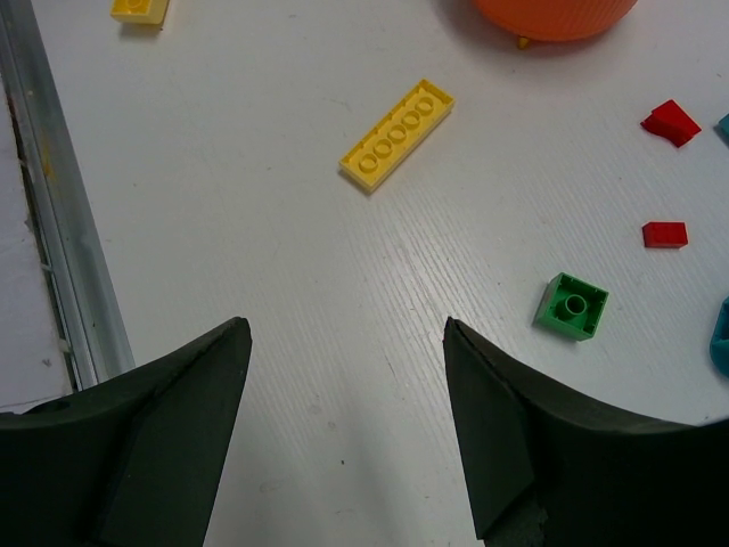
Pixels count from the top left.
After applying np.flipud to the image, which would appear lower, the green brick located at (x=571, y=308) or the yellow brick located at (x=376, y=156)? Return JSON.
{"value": "the yellow brick"}

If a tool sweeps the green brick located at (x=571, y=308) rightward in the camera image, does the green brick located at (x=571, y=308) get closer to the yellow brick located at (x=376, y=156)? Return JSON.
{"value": "no"}

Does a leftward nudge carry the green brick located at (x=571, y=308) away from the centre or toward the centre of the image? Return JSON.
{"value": "toward the centre"}

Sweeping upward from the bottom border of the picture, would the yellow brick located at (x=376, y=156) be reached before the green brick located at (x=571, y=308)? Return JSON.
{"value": "no"}

